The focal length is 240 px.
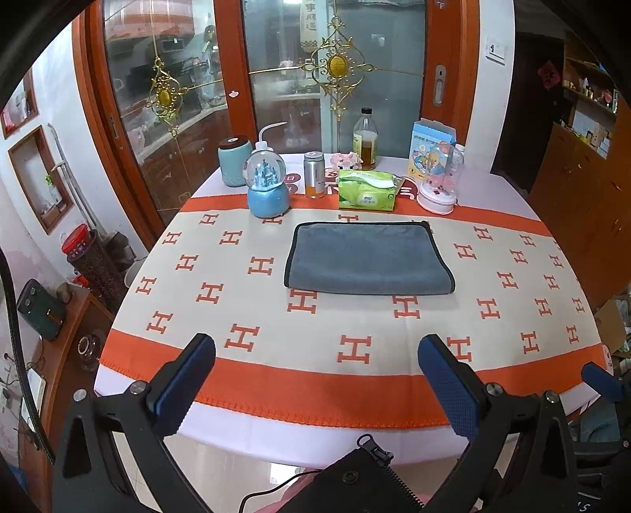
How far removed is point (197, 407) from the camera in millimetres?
284

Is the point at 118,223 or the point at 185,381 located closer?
the point at 185,381

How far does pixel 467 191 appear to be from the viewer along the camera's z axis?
64.2cm

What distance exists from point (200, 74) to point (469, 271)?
107.6cm

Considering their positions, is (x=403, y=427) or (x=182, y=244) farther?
(x=182, y=244)

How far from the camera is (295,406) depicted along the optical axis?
0.951ft

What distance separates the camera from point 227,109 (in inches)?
29.79

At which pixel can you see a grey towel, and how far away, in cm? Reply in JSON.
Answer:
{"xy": [369, 258], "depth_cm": 44.8}

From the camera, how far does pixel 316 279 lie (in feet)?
1.32

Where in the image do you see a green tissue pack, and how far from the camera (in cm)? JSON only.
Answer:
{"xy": [369, 190], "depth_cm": 52.7}

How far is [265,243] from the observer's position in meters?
0.50

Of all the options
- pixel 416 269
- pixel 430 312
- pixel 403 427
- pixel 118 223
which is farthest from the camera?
pixel 118 223

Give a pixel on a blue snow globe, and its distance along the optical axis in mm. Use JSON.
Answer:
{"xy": [268, 185], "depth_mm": 519}

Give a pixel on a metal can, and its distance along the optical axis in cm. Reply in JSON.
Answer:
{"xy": [314, 174], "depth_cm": 56.6}

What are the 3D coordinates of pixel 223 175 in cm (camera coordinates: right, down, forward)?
(-27.6, -27.8, 66.3)

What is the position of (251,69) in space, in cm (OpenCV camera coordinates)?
(-21.7, -68.8, 61.7)

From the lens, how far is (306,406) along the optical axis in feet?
0.95

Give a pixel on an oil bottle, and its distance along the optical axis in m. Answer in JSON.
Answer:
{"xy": [365, 140], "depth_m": 0.640}

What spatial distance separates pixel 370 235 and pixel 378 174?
0.19m

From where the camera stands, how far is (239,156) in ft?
2.01

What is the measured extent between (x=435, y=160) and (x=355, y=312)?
0.40 m

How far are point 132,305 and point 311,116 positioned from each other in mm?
816

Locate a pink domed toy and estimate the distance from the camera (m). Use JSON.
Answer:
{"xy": [440, 179], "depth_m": 0.507}
